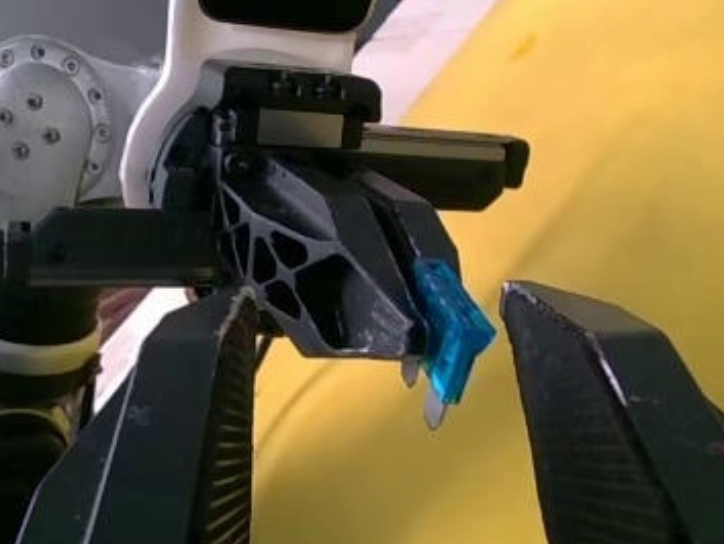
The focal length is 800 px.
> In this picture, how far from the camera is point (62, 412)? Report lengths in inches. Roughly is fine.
It's roughly 12 in from the lens.
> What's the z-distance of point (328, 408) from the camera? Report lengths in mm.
Maybe 381 mm.
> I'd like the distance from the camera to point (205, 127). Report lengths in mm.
180 mm from the camera.
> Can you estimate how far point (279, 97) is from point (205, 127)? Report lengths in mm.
Around 22 mm.
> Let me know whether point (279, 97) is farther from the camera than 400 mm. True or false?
False
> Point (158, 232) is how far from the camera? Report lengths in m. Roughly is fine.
It's 0.17 m away.
